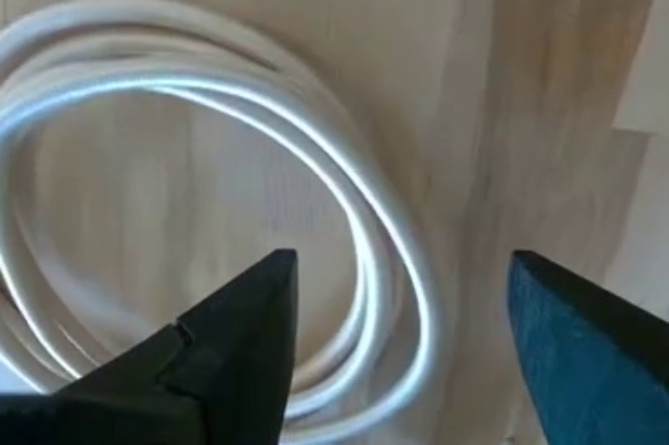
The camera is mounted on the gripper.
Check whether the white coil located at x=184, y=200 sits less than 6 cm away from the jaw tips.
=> nope
